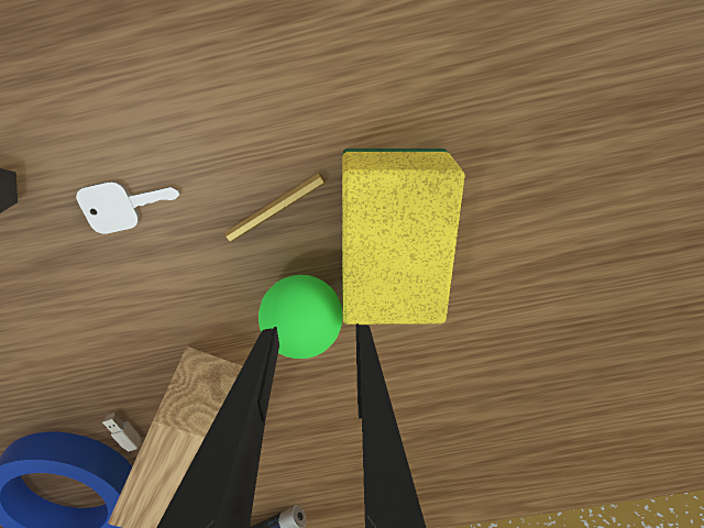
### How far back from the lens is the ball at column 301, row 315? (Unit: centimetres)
24.3 cm

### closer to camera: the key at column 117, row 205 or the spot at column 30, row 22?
the spot at column 30, row 22

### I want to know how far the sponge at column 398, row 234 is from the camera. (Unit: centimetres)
22.5 cm

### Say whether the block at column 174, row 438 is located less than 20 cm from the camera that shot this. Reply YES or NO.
NO

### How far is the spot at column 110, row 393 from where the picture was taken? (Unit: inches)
12.7 in

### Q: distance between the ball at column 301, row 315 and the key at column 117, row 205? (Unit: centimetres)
11.8 cm

